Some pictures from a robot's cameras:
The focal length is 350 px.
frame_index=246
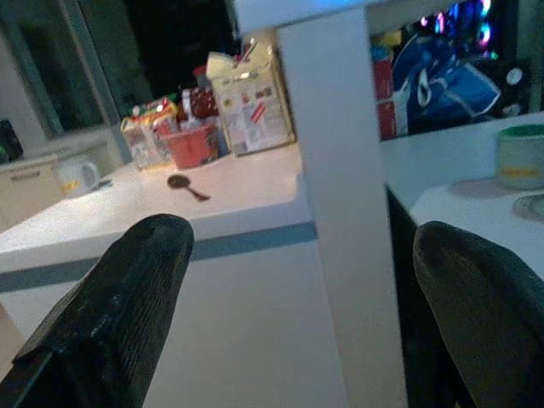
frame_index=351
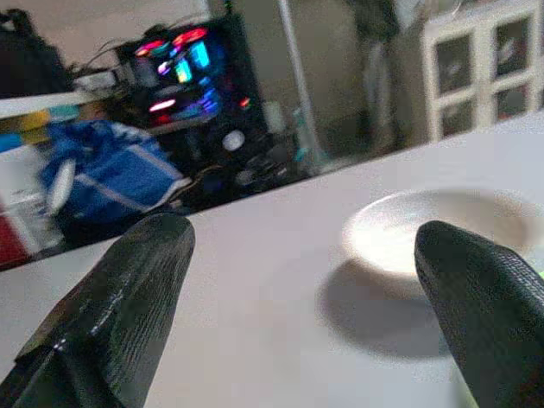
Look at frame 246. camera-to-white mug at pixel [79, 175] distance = 0.77m
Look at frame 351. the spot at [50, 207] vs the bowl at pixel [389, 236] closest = the bowl at pixel [389, 236]
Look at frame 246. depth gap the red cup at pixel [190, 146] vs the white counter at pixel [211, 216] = 0.30m
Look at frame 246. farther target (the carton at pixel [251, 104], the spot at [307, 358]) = the carton at pixel [251, 104]
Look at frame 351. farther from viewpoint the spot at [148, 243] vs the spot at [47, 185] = the spot at [47, 185]
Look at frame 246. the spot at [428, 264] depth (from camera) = 0.09m
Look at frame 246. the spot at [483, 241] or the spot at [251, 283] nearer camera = the spot at [483, 241]
